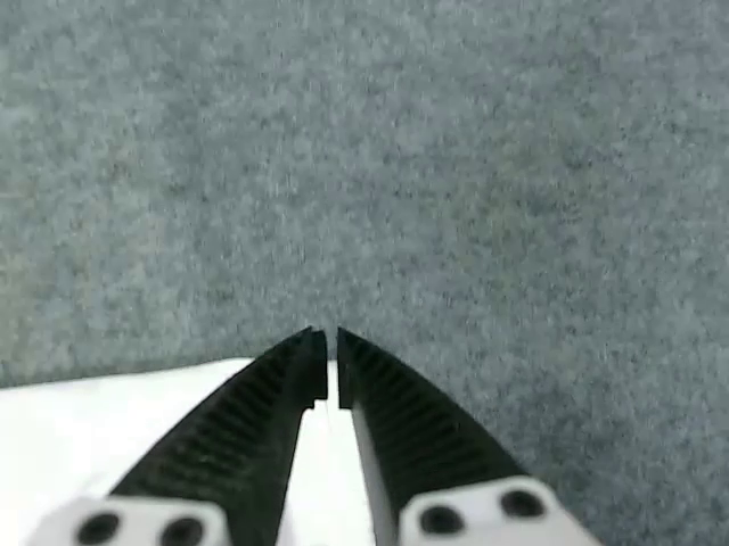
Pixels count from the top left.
The z-distance from the camera to the point at (51,231) is 24.0 cm.
A straight line from the point at (623,451) to the point at (580,505) would be 3.1 cm long.
The actual distance between the point at (408,237) and the point at (170,88) is close to 13.6 cm.
Of the point at (396,429) and the point at (299,254), the more remote from the camera is the point at (299,254).
Seen from the camera, the point at (580,505) lies at a depth of 22.6 cm.
From the lens, the point at (623,451) is about 23.0 cm away.
The z-distance from the camera to the point at (408,237) is 24.4 cm.
Looking through the camera, the point at (170,88) is about 25.2 cm away.
